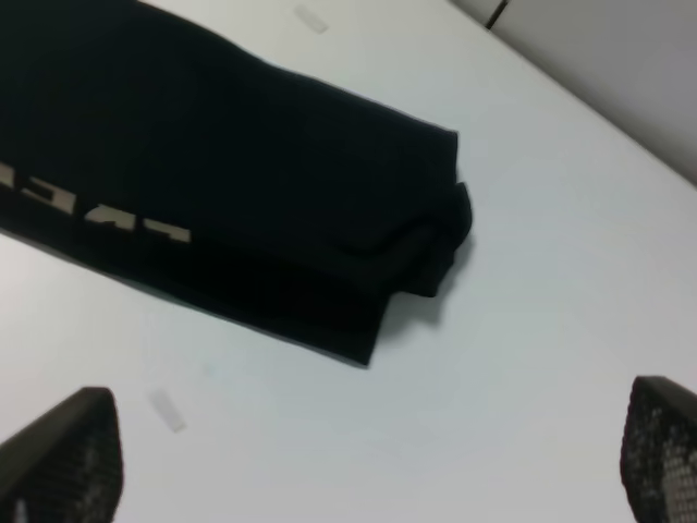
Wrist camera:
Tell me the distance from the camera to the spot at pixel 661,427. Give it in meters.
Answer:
Approximately 0.115 m.
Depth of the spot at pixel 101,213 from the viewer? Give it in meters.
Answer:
Somewhere near 0.437 m.
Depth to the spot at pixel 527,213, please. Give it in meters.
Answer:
About 0.583 m from the camera.
